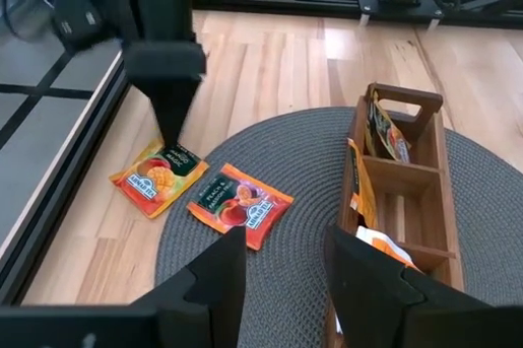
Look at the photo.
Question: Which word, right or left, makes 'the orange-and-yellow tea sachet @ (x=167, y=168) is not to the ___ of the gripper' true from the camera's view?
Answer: right

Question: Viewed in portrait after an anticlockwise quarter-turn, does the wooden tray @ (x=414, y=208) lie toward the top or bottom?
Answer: top

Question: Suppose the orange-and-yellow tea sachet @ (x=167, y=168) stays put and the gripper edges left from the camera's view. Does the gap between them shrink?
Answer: yes

